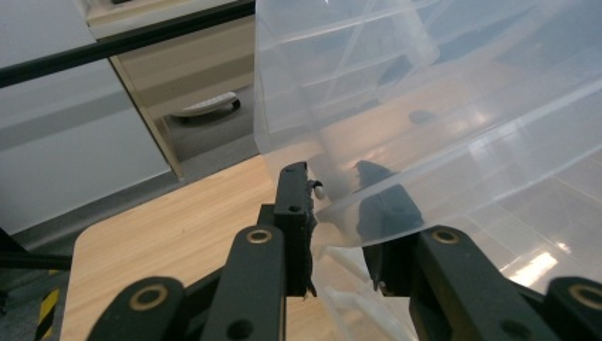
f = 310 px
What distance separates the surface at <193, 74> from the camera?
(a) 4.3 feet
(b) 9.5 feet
a
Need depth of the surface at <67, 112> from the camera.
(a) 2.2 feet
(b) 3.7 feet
b
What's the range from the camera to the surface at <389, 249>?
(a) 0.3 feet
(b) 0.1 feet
a
